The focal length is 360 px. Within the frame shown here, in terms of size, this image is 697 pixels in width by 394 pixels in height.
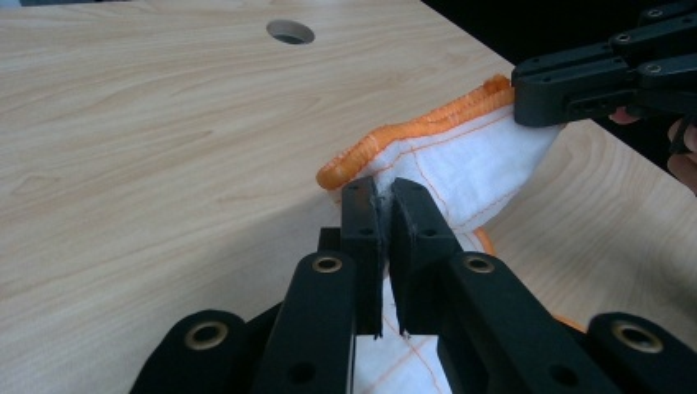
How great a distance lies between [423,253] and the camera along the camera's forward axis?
0.252 feet

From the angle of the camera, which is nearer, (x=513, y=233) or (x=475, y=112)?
(x=475, y=112)

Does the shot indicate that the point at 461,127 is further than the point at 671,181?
No

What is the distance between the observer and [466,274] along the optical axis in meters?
0.07

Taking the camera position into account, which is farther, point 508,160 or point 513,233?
point 513,233

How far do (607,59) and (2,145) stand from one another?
0.31 meters

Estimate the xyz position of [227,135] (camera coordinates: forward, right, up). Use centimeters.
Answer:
(25.4, -8.6, 4.4)

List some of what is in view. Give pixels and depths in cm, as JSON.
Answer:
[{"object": "cloth", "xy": [459, 155], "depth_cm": 14.1}]

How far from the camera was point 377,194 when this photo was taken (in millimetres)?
101

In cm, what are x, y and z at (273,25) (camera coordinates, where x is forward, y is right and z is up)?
(37.7, -7.9, 18.3)

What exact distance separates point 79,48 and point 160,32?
0.07m

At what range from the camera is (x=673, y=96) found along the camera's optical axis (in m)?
0.13

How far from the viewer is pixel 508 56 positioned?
1.726 feet

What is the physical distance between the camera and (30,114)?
0.733ft

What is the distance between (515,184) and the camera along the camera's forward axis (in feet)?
0.53

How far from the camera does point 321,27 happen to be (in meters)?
0.39

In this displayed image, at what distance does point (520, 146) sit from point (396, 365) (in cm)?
11.8

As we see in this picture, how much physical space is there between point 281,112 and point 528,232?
0.21m
